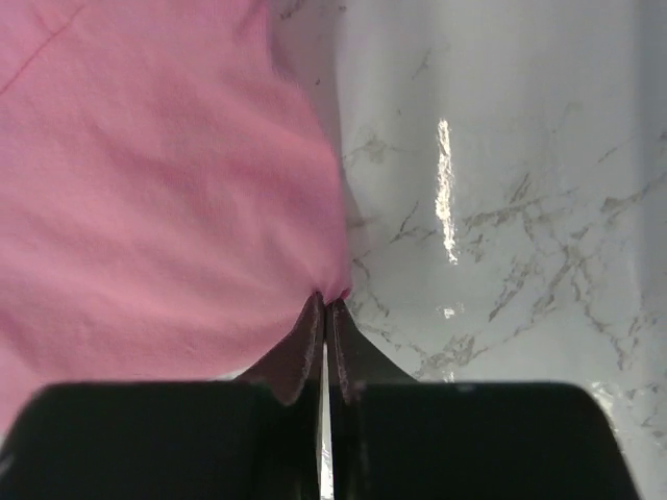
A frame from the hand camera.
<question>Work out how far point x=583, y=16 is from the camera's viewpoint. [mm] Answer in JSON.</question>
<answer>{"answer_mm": 110}</answer>
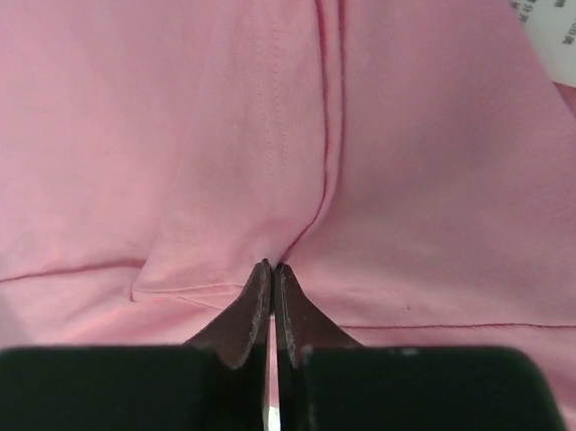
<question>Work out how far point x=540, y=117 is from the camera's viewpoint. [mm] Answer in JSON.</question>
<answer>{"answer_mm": 108}</answer>
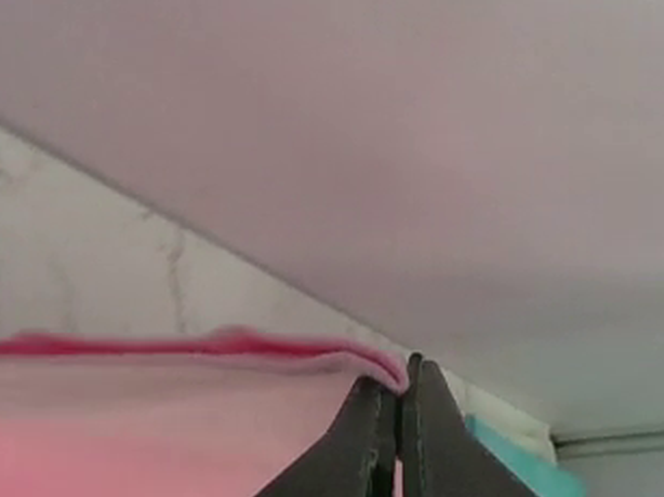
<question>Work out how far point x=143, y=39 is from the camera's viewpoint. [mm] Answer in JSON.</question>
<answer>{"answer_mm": 503}</answer>
